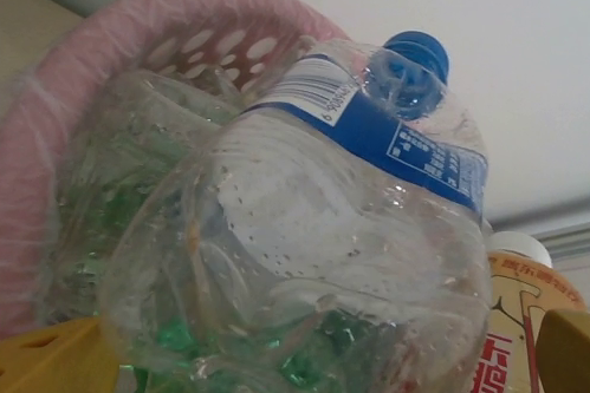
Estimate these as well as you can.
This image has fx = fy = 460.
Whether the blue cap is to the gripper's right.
yes
